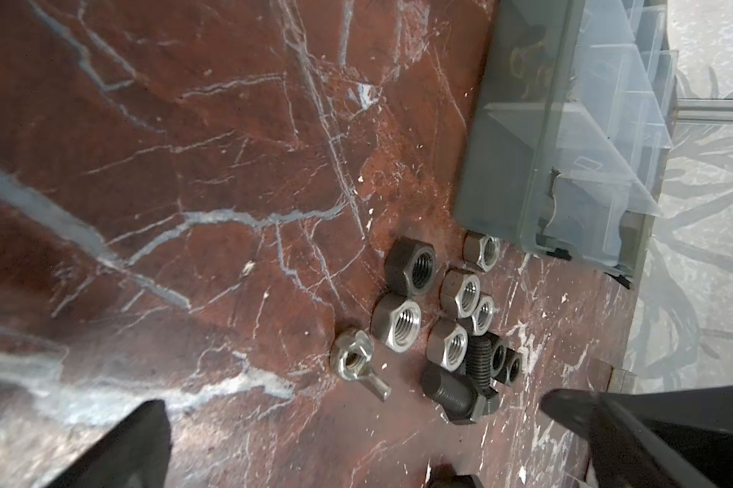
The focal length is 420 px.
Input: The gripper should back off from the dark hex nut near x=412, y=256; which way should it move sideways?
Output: left
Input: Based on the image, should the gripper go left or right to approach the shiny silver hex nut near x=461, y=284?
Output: right
